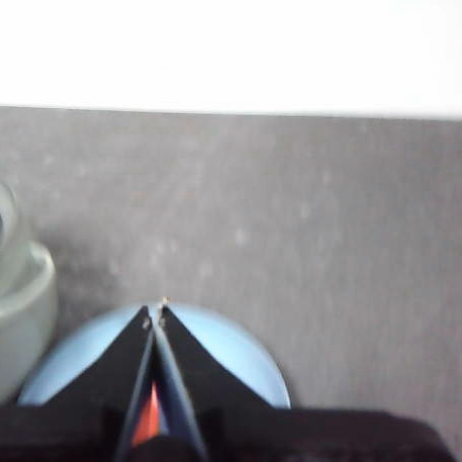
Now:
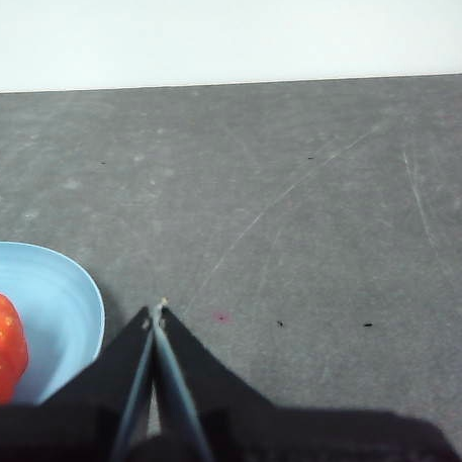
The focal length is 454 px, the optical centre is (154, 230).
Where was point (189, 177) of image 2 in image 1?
[360, 245]
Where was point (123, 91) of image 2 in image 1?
[284, 118]
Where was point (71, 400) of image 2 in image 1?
on the gripper
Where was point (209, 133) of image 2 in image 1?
[380, 188]
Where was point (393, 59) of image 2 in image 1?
out of view
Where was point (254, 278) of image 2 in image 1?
[431, 388]
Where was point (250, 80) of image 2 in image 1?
[425, 113]
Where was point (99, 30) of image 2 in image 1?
[268, 58]
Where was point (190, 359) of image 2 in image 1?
on the gripper
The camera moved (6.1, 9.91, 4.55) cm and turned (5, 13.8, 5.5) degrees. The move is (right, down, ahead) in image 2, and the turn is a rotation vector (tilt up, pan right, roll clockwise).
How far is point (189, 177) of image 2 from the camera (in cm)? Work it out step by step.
In image 1: (360, 245)
Lens distortion: small
Corrected for the turn = (360, 245) rotated by (-5, -13.8, -5.5) degrees = (242, 269)
Parallax in y = 269 - 177 = 92 px
Pixels from centre = 269 - 230 = 39 px
Depth = (focal length × move down - pixels from centre × move ahead) / parallax = (454 × 9.91 - 39 × 4.55) / 92 = (4499.14 - 177.45) / 92 = 4321.69 / 92 = 47.0 cm
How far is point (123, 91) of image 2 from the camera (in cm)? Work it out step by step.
In image 1: (284, 118)
Lens distortion: small
Corrected for the turn = (284, 118) rotated by (-5, -13.8, -5.5) degrees = (161, 156)
Parallax in y = 156 - 91 = 65 px
Pixels from centre = 156 - 230 = -74 px
Depth = (focal length × move down - pixels from centre × move ahead) / parallax = (454 × 9.91 - (-74) × 4.55) / 65 = (4499.14 - (-336.7)) / 65 = 4835.84 / 65 = 74.4 cm
